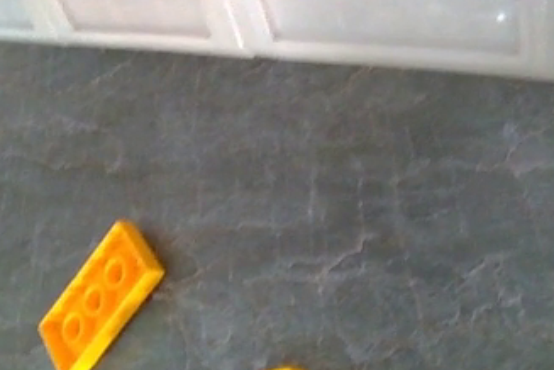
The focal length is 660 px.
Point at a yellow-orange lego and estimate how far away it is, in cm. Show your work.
Position in the image: (121, 274)
Opposite edges: (52, 362), (145, 242)
Size in pixels = √((145 − 52)² + (362 − 242)²) = 152 px
True size ≈ 6.7 cm
Distance from the camera = focal length × true size ÷ size in pixels = 660 × 6.7 ÷ 152 = 29.1 cm
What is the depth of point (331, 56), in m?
0.23
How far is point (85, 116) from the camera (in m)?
0.34
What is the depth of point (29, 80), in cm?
37.9
